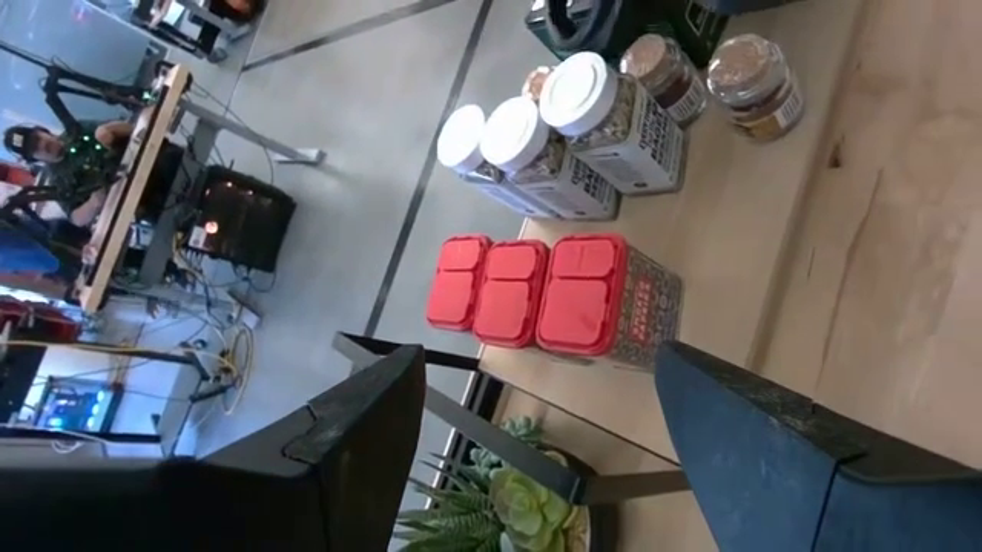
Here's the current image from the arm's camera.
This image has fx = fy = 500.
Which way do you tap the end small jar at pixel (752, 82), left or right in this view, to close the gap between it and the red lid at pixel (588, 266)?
Left
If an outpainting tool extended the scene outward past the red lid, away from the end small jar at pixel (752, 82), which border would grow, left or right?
Left
